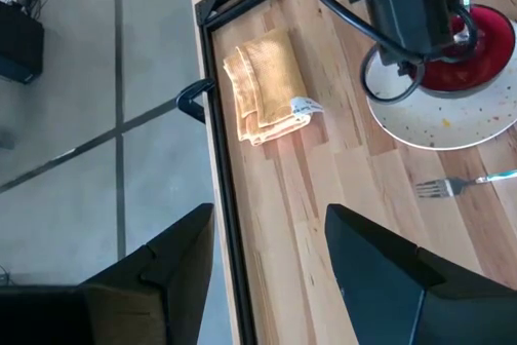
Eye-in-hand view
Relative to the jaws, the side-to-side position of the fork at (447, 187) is 25 cm to the right.
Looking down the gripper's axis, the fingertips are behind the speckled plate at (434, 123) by 35 cm.
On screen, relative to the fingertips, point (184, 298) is lower.
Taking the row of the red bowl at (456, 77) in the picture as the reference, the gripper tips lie below it.
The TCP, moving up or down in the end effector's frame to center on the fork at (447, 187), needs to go 12 cm down.
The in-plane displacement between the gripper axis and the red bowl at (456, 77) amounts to 24 cm to the right and 2 cm up.
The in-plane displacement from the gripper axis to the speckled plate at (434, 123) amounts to 25 cm to the right and 5 cm down.
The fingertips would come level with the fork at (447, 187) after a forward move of 29 cm.
